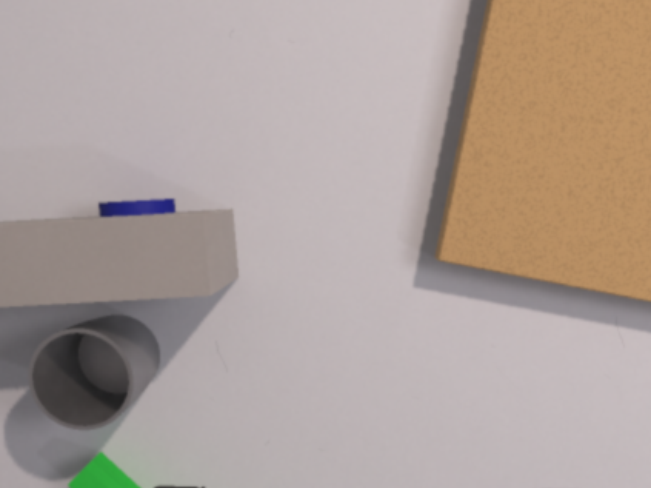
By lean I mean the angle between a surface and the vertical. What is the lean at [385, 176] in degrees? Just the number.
90
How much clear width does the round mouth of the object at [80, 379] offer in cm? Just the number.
4.3
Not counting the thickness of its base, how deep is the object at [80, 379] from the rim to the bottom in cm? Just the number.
4.9
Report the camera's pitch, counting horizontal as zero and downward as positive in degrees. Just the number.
85
